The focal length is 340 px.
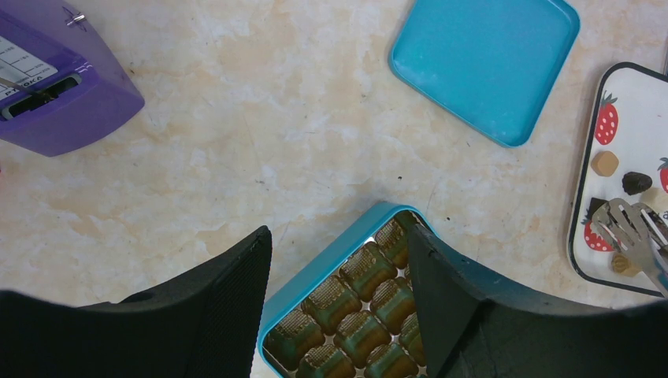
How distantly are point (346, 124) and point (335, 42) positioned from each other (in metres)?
0.08

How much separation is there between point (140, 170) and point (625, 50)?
57.3 cm

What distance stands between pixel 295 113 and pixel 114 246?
8.02 inches

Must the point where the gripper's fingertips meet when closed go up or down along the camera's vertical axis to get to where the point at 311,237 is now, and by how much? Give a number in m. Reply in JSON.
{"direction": "down", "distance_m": 0.029}

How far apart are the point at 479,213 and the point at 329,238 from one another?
0.564 ft

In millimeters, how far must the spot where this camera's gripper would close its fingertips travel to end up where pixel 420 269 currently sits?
40

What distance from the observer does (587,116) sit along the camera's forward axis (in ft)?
1.35

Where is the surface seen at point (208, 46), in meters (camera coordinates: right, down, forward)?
(-0.123, -0.133, 0.316)

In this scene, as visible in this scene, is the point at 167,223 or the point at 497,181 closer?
the point at 167,223

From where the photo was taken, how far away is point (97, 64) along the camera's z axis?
0.25 meters

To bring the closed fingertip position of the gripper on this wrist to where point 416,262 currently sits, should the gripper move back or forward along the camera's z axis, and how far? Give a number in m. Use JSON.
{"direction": "back", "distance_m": 0.018}

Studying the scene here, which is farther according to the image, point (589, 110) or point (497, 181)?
point (589, 110)

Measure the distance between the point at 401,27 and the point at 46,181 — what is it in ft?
1.19

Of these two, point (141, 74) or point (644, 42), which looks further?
point (644, 42)

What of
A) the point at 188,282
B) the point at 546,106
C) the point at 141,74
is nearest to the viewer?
the point at 188,282

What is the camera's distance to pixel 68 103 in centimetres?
23.5

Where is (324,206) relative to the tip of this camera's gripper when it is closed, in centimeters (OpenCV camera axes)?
(-1.5, -0.2, 19.3)

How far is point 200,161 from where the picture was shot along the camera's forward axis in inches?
12.44

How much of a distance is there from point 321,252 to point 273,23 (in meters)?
0.23

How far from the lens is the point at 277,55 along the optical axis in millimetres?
330

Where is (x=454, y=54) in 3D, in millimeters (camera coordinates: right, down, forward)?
(125, -146, 369)

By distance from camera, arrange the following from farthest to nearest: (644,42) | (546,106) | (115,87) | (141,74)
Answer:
(644,42) > (546,106) > (141,74) > (115,87)

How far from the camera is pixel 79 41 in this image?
0.803 ft

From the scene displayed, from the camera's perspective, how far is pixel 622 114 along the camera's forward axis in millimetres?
418

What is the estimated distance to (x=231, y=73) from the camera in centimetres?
32.1

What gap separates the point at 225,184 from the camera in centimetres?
32.1

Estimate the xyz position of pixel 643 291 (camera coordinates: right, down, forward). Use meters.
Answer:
(0.372, 0.126, 0.412)
